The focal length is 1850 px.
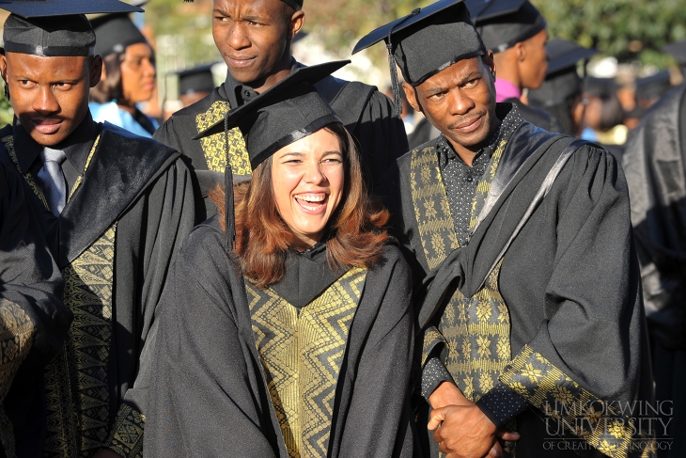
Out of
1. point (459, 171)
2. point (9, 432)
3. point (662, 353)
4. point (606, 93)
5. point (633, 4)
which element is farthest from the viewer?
point (633, 4)

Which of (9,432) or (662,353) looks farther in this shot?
(662,353)

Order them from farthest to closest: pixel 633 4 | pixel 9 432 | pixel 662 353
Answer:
pixel 633 4
pixel 662 353
pixel 9 432

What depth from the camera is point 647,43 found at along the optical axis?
1533 inches

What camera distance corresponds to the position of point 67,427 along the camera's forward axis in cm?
717

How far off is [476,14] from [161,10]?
37.5 meters

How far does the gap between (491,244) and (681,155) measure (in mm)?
3660

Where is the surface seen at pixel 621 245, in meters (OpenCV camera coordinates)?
(1.02, 0.06, 6.79)

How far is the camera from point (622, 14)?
36.3m

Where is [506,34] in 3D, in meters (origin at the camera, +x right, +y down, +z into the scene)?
(1.09, -1.30, 12.30)

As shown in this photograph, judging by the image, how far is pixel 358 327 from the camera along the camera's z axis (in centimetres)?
686

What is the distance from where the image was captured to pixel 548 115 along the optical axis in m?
12.2

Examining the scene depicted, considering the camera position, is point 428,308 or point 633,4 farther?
point 633,4

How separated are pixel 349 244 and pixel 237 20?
174 centimetres

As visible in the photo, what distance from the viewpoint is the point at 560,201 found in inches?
277

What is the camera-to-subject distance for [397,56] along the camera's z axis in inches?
308

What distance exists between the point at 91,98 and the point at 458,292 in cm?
636

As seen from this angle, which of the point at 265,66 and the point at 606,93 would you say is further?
the point at 606,93

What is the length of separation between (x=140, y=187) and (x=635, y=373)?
2.22 metres

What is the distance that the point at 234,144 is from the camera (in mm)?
8695

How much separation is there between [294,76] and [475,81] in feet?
2.94

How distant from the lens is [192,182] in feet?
26.5

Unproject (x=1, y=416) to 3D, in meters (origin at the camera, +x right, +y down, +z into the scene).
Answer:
(-1.17, 0.64, 6.34)
